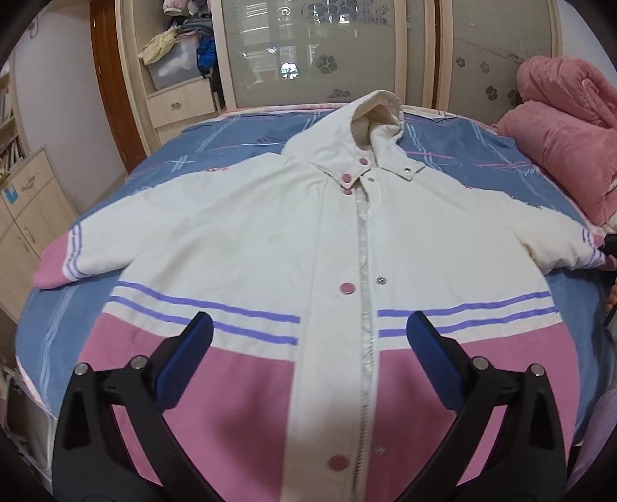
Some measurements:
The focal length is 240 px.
Question: Of the hooded jacket @ x=270, y=232 and the bed @ x=154, y=170, which one is farther from the camera?
Answer: bed

Question: Of the spot at pixel x=259, y=392 and the spot at pixel x=243, y=273, which one is farther from the camera?
Answer: spot at pixel x=243, y=273

Question: Of the spot at pixel x=139, y=201 and the spot at pixel x=337, y=401, which one is farther from the camera?
Answer: spot at pixel x=139, y=201

Question: Of the spot at pixel x=434, y=73 and the spot at pixel x=307, y=432, which one is farther from the camera?
Answer: spot at pixel x=434, y=73

Question: Along the viewing direction, how far away is the spot at pixel x=474, y=176 (millimeters)? Just the number.
Answer: 409

Question: What is the distance between the bed @ x=154, y=170 and the hooded jacket @ x=270, y=232, measured point to point (millimeters)? Just the number.
Answer: 448

Question: So how far is the spot at pixel x=337, y=401 from the spot at pixel x=139, y=201 (millimeters)? Just the number.
Answer: 377

